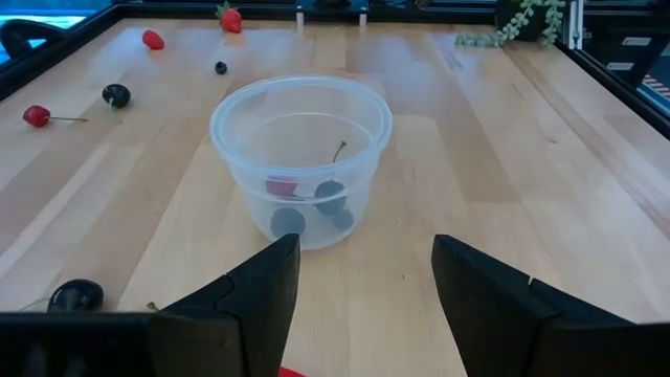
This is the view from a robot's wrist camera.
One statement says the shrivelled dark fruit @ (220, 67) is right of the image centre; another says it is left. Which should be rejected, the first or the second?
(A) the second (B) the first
(B)
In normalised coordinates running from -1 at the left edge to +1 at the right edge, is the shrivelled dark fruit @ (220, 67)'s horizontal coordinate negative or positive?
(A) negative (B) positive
(A)
